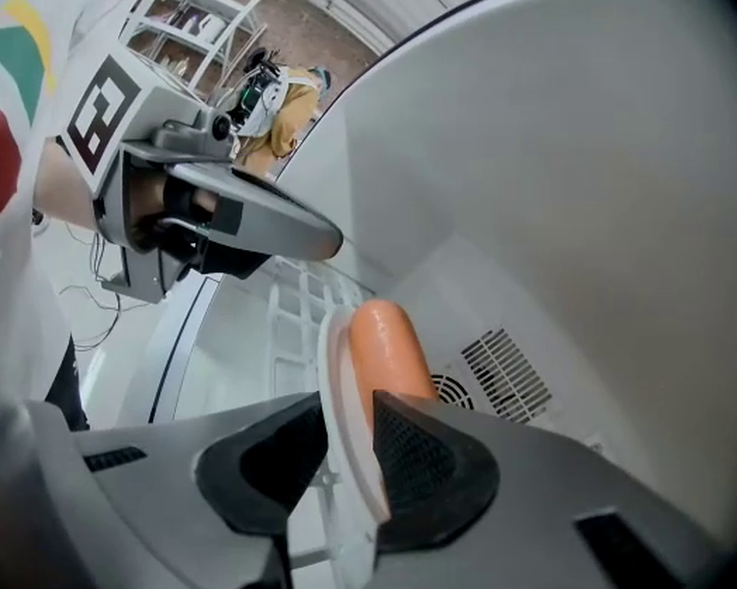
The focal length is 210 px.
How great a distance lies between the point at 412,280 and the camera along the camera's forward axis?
285mm

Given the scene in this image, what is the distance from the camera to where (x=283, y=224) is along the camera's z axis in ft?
0.394

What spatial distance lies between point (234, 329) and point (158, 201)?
0.227 metres

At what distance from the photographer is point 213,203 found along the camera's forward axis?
10.2 centimetres

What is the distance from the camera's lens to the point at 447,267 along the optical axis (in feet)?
0.846

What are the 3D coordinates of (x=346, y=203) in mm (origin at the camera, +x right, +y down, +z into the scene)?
(-22, -96, 211)

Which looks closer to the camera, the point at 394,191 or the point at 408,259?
the point at 394,191

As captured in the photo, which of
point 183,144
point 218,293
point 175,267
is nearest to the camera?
point 183,144

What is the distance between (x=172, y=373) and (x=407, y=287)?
0.428 metres

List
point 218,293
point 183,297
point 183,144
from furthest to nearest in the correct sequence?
point 183,297
point 218,293
point 183,144

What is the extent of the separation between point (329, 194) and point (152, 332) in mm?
429

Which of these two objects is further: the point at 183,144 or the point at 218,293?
the point at 218,293

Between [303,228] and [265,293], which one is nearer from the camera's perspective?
[303,228]

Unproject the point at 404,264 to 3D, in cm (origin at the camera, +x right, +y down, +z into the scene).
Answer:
(4.8, -3.9, 28.0)

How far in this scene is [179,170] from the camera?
85 millimetres

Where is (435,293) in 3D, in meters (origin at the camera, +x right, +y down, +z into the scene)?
(0.083, -0.002, 0.261)

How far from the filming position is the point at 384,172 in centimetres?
19.7

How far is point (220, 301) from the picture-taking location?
0.806ft

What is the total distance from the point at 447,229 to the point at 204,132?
263 millimetres

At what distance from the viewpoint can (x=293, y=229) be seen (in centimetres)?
12.4

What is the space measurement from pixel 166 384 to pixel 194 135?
1.271 ft

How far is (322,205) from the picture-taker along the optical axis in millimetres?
206

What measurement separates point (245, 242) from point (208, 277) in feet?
1.636
